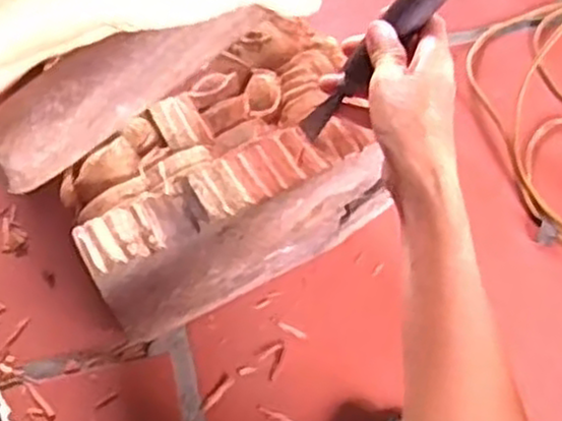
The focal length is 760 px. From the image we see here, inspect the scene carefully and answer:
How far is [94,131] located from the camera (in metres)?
0.299

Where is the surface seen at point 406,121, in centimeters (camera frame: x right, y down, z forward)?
(7.5, -5.3, 45.8)

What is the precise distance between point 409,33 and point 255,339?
1.117ft

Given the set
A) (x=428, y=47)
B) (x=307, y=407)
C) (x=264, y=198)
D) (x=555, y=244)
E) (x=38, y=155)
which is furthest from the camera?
(x=555, y=244)

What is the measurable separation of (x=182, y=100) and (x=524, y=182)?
15.24 inches

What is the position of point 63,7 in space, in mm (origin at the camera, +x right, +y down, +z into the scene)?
(-80, -75, 278)

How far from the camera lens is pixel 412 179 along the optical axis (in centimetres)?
44.8

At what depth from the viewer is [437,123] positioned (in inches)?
18.15

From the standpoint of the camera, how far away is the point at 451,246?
42.7 cm

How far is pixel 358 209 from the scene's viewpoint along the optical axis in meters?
0.696

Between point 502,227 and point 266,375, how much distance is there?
287 millimetres

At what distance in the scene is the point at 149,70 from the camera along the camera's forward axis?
30.8 centimetres

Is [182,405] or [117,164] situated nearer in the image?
[117,164]

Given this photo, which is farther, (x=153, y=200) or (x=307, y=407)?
(x=307, y=407)

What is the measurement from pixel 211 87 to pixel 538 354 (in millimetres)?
411

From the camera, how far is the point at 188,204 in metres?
0.542

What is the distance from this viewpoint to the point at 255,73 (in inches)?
23.42

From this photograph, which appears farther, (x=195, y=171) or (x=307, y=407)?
(x=307, y=407)

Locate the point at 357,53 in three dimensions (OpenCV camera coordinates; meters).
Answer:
(0.052, -0.108, 0.521)

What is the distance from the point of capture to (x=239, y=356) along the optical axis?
2.357 ft

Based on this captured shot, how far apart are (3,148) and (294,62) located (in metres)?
0.361

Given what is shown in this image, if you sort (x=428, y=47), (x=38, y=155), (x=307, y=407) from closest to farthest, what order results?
1. (x=38, y=155)
2. (x=428, y=47)
3. (x=307, y=407)

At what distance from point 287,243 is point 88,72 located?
1.253 ft
